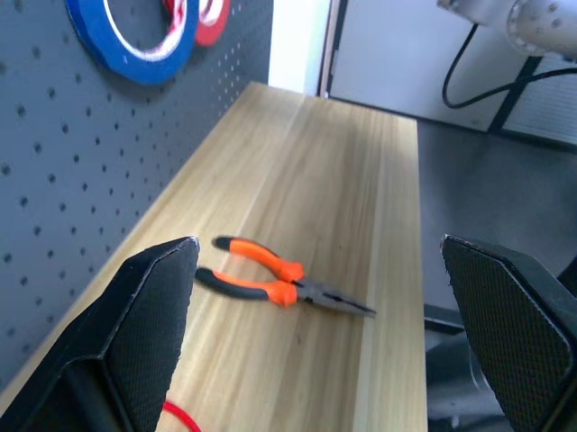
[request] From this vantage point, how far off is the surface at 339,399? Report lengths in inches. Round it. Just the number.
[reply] 11
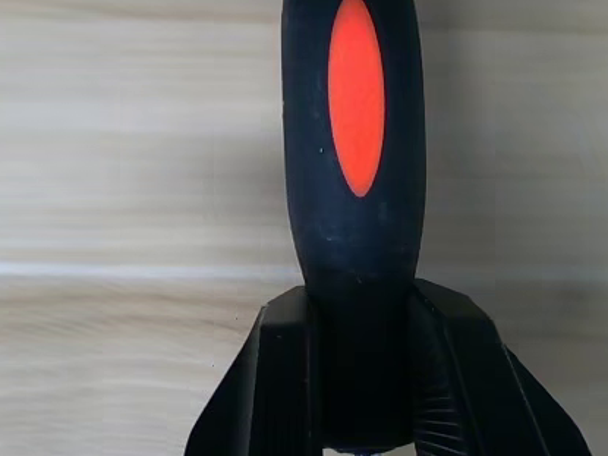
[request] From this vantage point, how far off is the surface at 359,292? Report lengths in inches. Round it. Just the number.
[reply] 3
